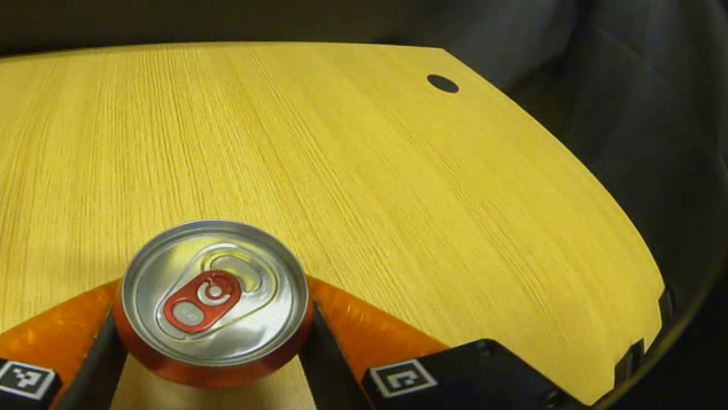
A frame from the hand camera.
| pixel x=345, y=109 camera distance | 401 mm. |
| the desk located at x=292, y=140 camera depth | 332 mm. |
| sensor-to-pixel x=128, y=137 distance | 266 mm. |
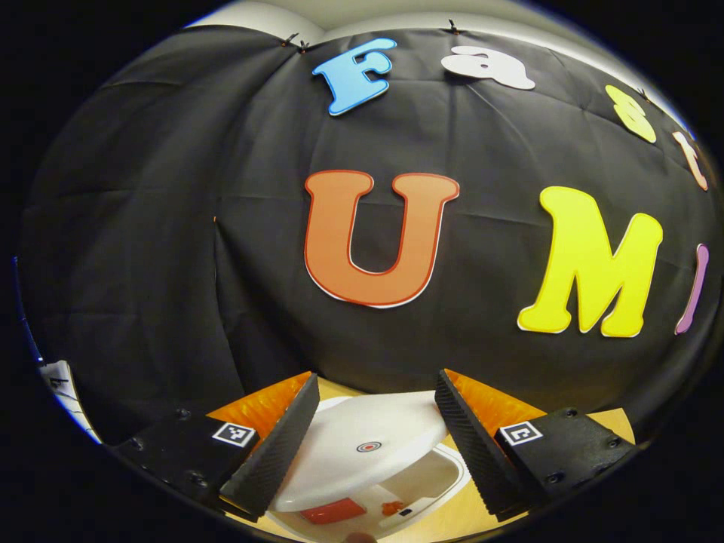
| pixel x=300, y=298 camera distance | 505 mm. |
| pixel x=249, y=170 camera depth | 512 mm. |
| sensor-to-pixel x=302, y=338 distance | 531 mm. |
